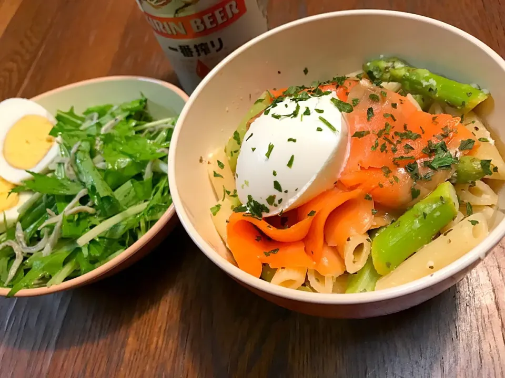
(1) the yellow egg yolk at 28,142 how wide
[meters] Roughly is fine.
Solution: 0.03
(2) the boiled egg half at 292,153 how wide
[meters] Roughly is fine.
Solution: 0.04
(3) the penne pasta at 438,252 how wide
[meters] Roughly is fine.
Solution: 0.01
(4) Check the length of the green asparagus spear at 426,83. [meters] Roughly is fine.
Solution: 0.05
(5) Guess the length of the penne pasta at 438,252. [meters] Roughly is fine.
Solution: 0.05
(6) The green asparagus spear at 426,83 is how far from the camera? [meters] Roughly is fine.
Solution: 0.29
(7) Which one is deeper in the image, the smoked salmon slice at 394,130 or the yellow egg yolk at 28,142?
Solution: yellow egg yolk
